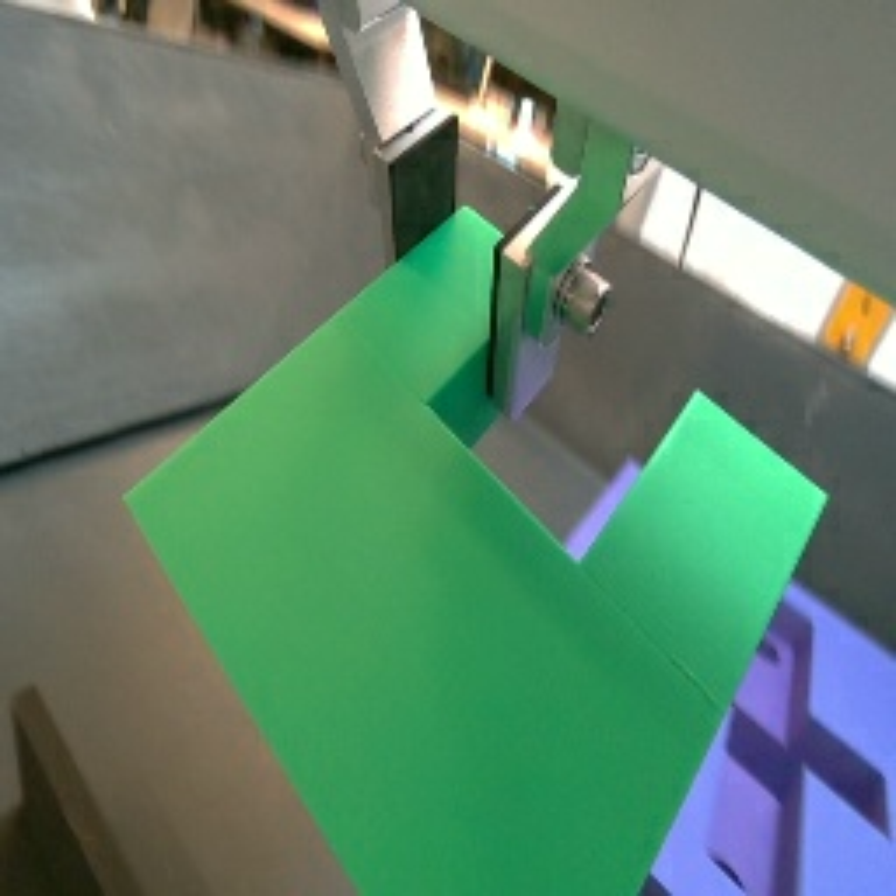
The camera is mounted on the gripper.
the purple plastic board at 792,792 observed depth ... 247 mm.
